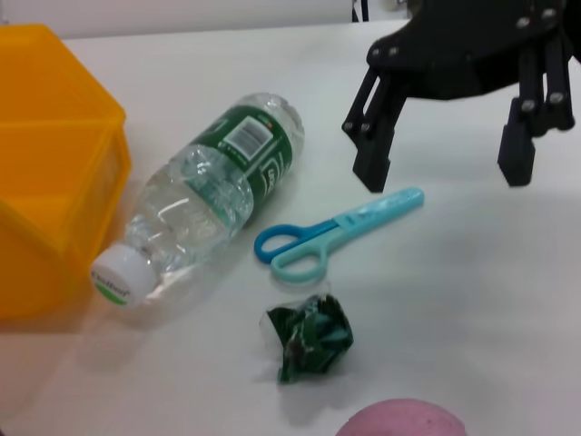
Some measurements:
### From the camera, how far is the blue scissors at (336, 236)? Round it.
Somewhere near 34 centimeters.

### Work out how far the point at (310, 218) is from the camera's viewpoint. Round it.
Approximately 37 centimeters.

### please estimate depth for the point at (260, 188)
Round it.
The camera is 34 centimeters from the point at (260, 188).

